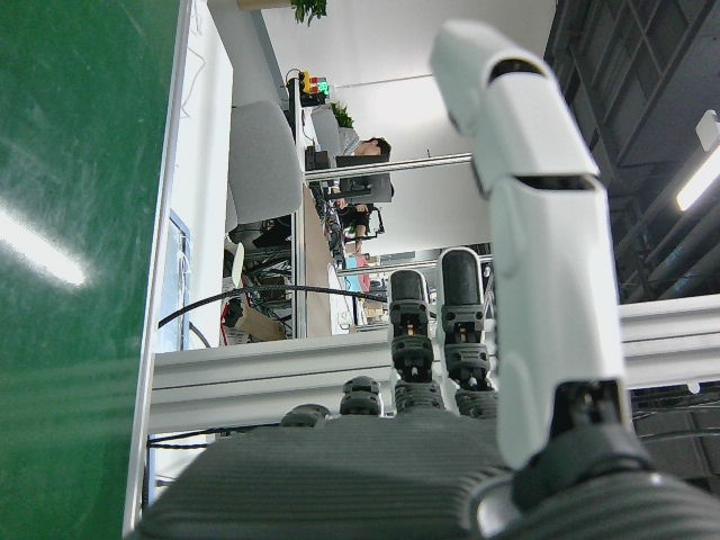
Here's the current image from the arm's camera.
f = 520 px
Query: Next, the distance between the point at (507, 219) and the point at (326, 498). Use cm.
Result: Close to 4.7 cm.
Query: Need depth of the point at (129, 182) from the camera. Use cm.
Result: The point at (129, 182) sits about 30.5 cm away.
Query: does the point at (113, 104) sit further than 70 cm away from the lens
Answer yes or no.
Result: no
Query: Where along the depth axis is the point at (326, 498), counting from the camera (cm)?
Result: Around 7.3 cm.
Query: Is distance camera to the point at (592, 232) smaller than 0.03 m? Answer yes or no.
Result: no
